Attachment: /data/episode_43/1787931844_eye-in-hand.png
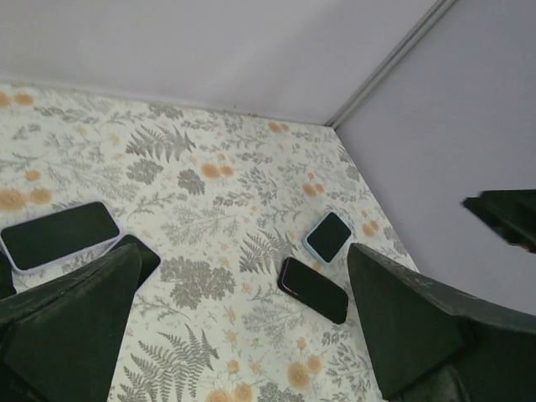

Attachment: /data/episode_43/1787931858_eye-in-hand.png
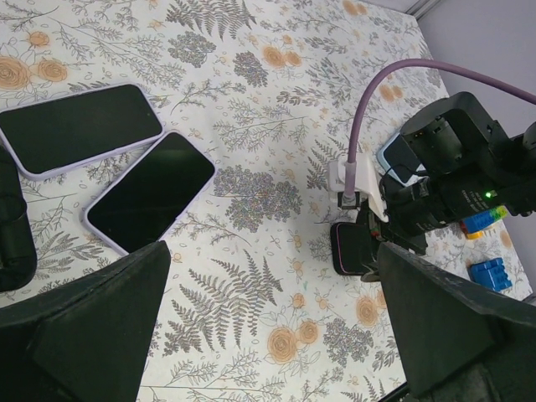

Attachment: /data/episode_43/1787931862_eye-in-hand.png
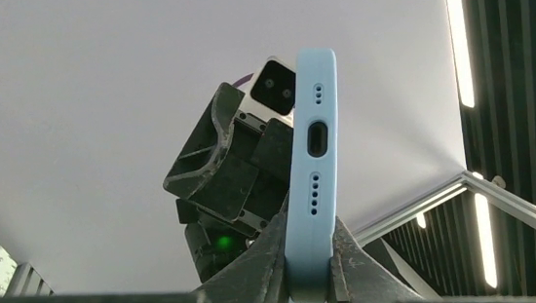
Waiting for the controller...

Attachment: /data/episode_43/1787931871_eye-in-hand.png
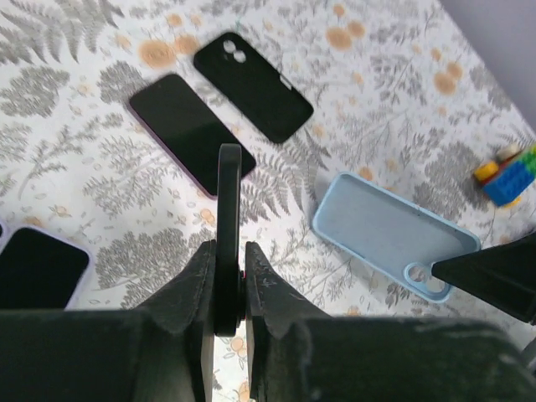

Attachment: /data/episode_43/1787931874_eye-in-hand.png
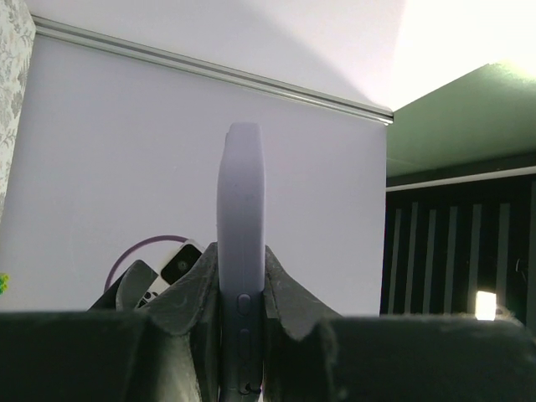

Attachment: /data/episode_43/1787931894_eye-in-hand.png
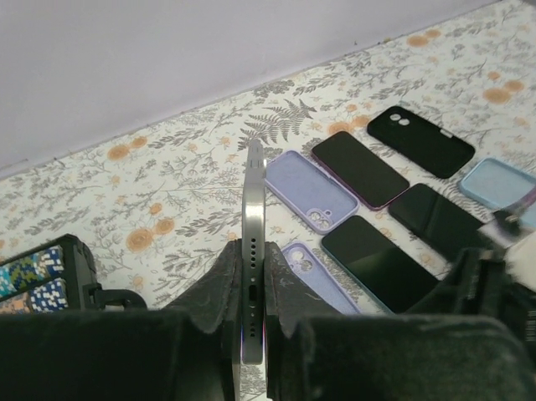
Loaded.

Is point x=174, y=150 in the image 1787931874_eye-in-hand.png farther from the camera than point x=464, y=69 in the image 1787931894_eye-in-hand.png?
yes
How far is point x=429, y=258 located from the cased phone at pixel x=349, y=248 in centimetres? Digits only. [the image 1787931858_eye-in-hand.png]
19.2
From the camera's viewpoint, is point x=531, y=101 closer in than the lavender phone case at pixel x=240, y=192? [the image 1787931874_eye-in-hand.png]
no
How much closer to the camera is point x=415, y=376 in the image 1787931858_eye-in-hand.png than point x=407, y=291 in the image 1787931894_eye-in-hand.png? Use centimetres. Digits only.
30.6
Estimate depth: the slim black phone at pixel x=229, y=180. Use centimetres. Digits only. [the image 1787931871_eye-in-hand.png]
13.3
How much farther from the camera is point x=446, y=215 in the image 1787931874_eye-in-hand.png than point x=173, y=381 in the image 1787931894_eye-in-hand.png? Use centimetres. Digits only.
224.3
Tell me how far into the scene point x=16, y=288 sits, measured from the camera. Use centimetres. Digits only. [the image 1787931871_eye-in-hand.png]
28.1
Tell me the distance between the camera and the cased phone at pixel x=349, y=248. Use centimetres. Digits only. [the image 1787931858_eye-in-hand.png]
50.5
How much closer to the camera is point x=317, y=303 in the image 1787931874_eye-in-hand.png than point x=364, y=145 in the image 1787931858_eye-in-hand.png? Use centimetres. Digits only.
53.2
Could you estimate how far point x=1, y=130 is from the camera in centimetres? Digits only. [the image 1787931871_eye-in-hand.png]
32.5
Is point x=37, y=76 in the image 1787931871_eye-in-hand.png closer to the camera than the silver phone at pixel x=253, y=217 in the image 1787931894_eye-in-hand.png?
no
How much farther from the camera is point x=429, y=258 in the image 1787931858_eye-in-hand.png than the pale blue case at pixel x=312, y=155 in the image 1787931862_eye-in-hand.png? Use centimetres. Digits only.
49.1
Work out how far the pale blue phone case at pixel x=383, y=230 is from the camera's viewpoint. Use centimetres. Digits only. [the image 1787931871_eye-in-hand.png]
37.6
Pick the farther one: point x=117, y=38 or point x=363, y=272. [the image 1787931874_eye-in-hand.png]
point x=363, y=272
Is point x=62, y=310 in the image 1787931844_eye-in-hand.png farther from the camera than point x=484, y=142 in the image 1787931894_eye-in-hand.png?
no
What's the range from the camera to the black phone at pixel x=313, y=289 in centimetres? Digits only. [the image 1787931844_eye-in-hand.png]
68.6
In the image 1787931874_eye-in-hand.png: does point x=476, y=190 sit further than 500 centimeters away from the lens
no
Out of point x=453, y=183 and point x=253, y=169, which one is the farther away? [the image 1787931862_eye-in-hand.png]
point x=453, y=183
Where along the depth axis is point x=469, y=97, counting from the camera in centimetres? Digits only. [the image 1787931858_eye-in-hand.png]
32.1
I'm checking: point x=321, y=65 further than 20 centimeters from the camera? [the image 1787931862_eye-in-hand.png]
no
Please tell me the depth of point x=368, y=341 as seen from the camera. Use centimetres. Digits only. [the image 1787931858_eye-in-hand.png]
48.2
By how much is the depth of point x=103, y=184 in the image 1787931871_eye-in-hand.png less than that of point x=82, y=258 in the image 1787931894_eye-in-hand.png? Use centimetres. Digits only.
11.2
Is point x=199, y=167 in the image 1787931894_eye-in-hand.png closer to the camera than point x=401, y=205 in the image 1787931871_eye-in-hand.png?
no
